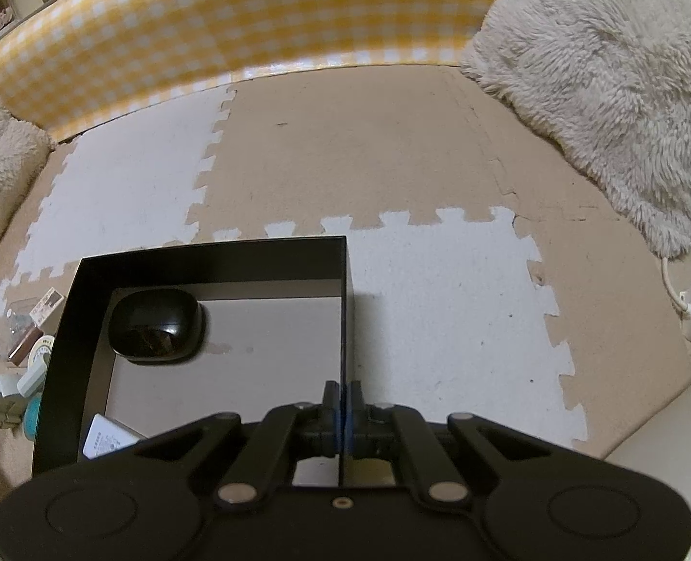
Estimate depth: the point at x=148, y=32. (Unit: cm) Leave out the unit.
32.6
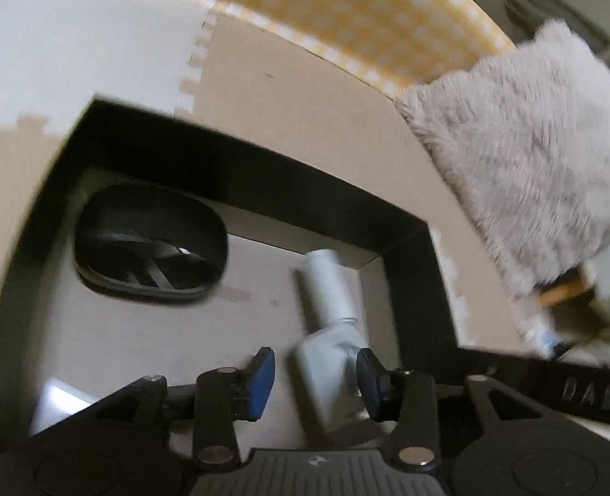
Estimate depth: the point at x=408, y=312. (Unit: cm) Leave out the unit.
19.6
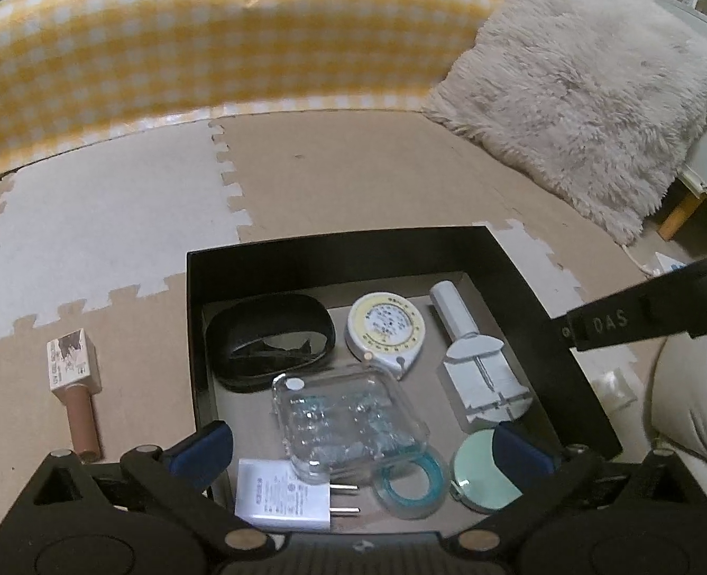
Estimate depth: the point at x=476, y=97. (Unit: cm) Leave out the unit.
48.2
